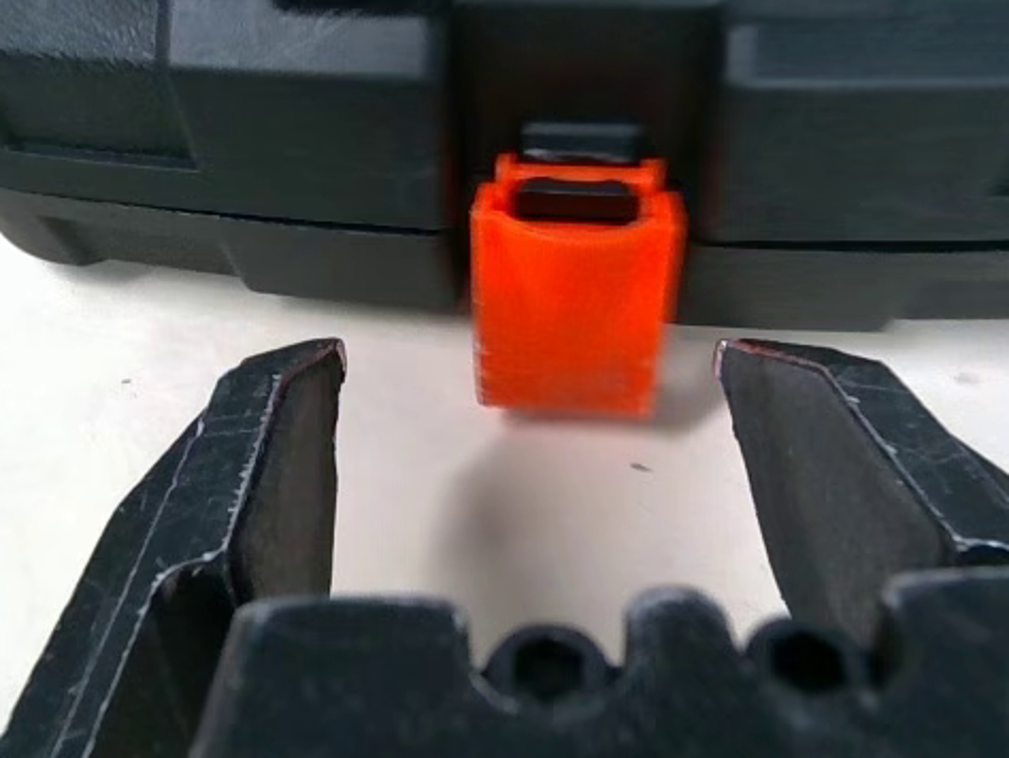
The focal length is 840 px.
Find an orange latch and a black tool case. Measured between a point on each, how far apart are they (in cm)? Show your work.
Orange latch: pixel (577, 243), depth: about 10.3 cm
Black tool case: pixel (884, 50), depth: about 9.5 cm
Gap across the image: about 4.0 cm
Depth gap = 10.3 - 9.5 = 0.8 cm
Distance = sqrt(gap across the image^2 + depth gap^2) = sqrt(4.0^2 + 0.8^2) = 4.1 cm
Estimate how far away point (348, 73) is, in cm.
10.1
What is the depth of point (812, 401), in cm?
8.8
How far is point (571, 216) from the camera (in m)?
0.11
